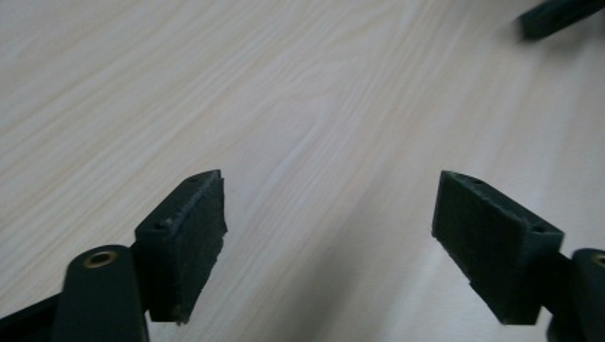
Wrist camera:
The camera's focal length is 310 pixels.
### Judging from the image, how far is pixel (410, 61) from pixel (294, 224) (centimeters)?
13.9 cm

### How much more remote from the camera is pixel (488, 26) than pixel (313, 274) (centimeters)?
8.5 cm

### Where along the depth axis is pixel (127, 44), counting from the camera (centimeters)?
21.3 cm

### How much distance separates the camera from pixel (410, 61) (centimeters)?
21.1 cm

### is pixel (527, 136) nearer to camera compared to pixel (294, 224)
Answer yes or no.
no

### I'd like the distance from the camera to pixel (277, 180). Use centimeters.
16.7 cm

### How far off is pixel (488, 26) from pixel (527, 136) (centimeters)?
9.9 cm

